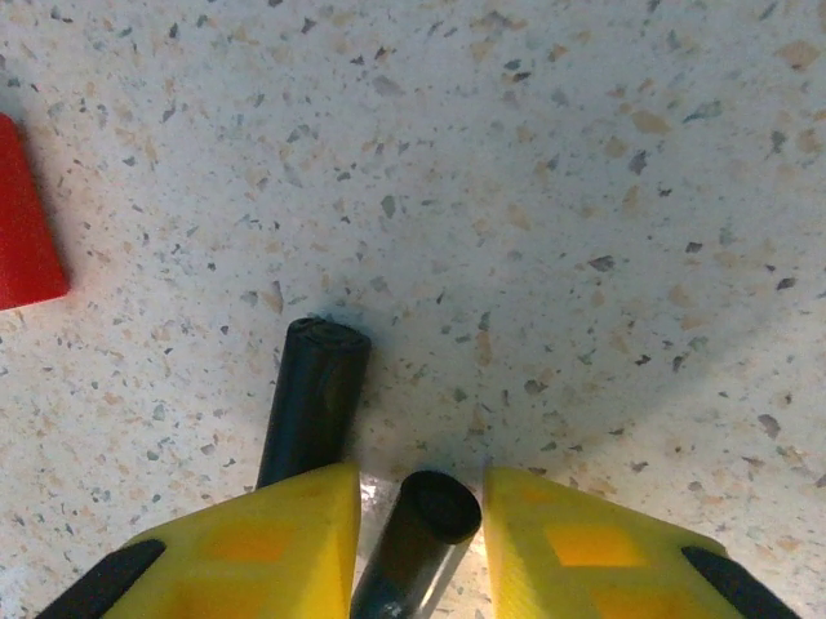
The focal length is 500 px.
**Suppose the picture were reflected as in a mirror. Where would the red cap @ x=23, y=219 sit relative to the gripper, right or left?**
Right

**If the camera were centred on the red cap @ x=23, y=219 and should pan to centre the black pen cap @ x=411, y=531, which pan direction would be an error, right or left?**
Left

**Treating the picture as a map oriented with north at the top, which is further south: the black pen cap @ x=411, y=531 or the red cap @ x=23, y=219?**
The black pen cap

